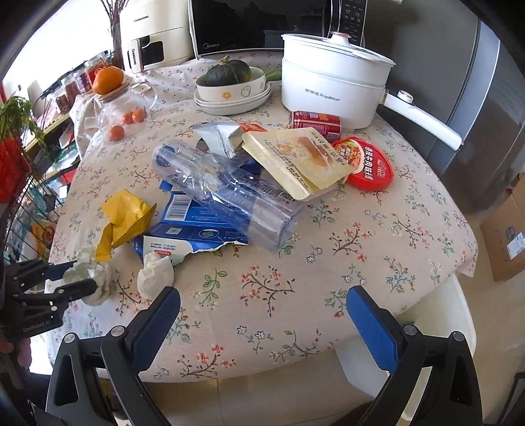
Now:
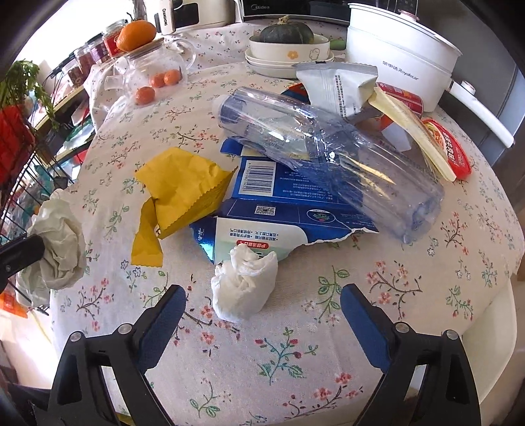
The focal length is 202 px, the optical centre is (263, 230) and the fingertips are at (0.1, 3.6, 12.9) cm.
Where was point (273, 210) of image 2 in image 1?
[179, 231]
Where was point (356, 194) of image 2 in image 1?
[229, 218]
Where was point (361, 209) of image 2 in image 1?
[237, 228]
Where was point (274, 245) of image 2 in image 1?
[173, 253]
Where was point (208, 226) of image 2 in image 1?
[141, 241]
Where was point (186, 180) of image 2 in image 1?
[129, 211]
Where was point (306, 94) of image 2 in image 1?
[206, 144]
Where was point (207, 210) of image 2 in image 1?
[139, 231]
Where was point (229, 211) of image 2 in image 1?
[153, 231]
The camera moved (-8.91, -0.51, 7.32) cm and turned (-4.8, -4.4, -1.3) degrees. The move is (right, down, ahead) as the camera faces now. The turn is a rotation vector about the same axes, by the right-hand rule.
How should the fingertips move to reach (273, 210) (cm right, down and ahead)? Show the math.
Match in image 1: (179, 231)
Lens distortion: too large to triangulate
Depth by eye ~ 15.4 cm
Right of the camera = (x - centre x) * depth / focal length = (273 - 263) * 15.4 / 202 = 0.8 cm
Down from the camera = (y - centre y) * depth / focal length = (210 - 230) * 15.4 / 202 = -1.5 cm
From the fingertips = (right, down, depth) - fingertips = (0.8, -1.5, 15.4) - (0.1, 3.6, 12.9) = (0.7, -5.1, 2.5) cm
Between the fingers? no
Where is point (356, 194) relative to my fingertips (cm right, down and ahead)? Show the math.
Match in image 1: (229, 218)
Lens distortion: too large to triangulate
Depth by eye ~ 13.9 cm
Right of the camera ~ 7.0 cm
Down from the camera ~ -2.8 cm
From the fingertips = (right, down, depth) - fingertips = (7.0, -2.8, 13.9) - (0.1, 3.6, 12.9) = (6.9, -6.4, 1.0) cm
Between the fingers? no
